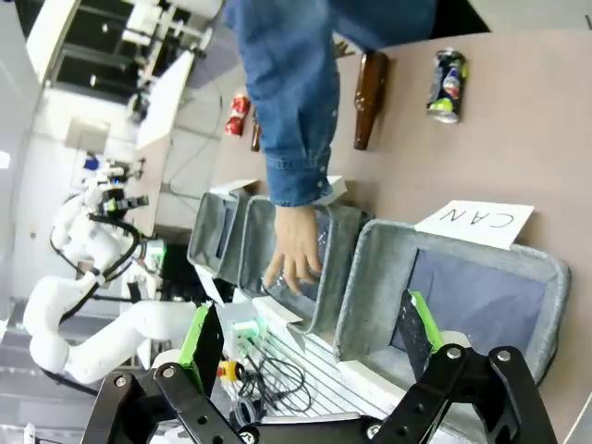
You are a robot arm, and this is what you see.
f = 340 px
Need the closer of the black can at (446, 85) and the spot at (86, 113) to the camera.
The black can at (446, 85).
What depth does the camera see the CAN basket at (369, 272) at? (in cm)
49 cm.
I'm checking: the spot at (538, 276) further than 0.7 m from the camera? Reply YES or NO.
NO.
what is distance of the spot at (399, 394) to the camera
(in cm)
39 cm.
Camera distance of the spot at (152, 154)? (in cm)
210 cm.
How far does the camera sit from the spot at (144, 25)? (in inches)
142 in.
